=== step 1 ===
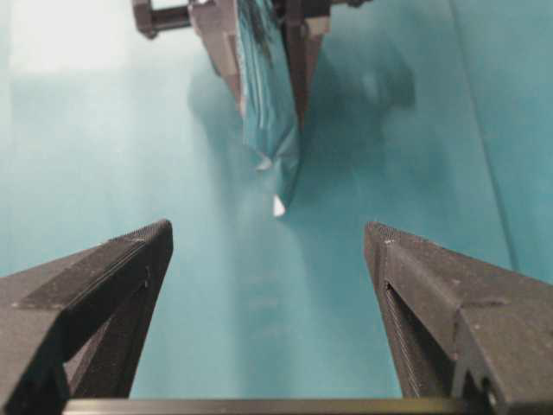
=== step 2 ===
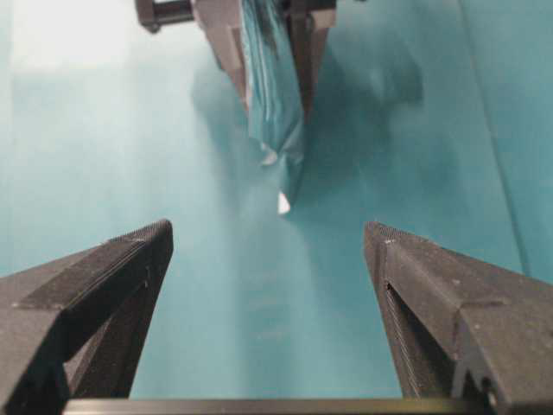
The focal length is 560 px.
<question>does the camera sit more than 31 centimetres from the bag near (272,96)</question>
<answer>No</answer>
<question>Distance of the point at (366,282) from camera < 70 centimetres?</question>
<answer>Yes</answer>
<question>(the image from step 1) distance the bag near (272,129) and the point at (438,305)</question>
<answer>Around 15.0 centimetres</answer>
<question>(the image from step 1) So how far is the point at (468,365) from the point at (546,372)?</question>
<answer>Around 1.3 centimetres</answer>
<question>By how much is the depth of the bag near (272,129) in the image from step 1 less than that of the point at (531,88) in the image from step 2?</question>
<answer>16.0 centimetres</answer>
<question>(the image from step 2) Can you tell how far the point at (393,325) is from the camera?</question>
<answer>Around 12.9 centimetres</answer>
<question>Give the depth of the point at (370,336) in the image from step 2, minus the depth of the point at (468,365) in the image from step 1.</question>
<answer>27.1 centimetres</answer>
